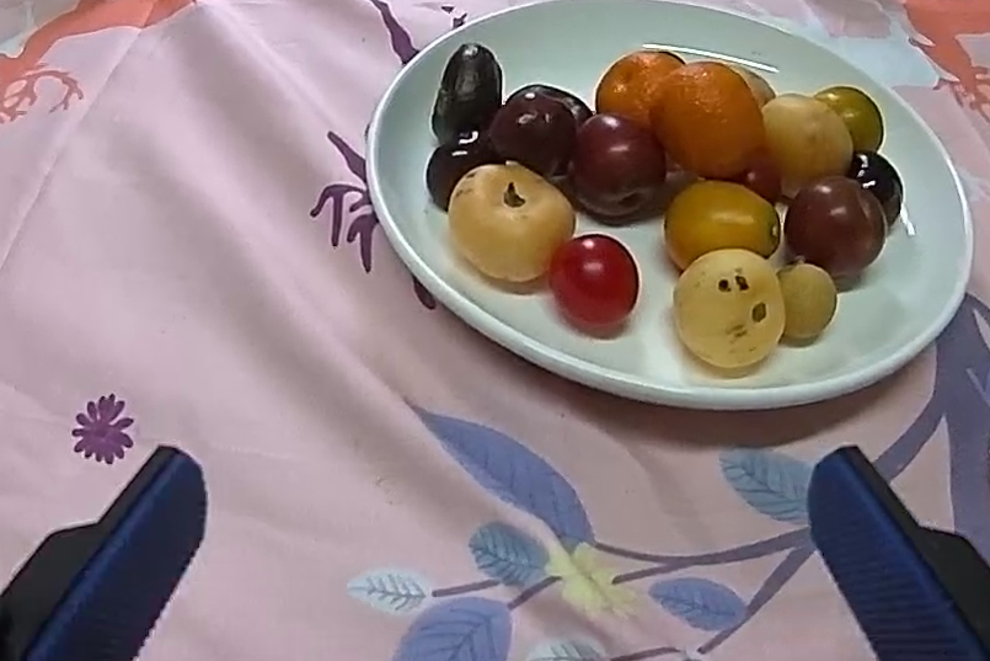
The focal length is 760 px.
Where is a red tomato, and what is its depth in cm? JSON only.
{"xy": [597, 280], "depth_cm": 25.3}
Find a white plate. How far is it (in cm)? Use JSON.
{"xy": [910, 291], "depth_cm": 26.9}
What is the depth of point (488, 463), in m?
0.230
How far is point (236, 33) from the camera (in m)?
0.413
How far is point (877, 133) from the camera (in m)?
0.313
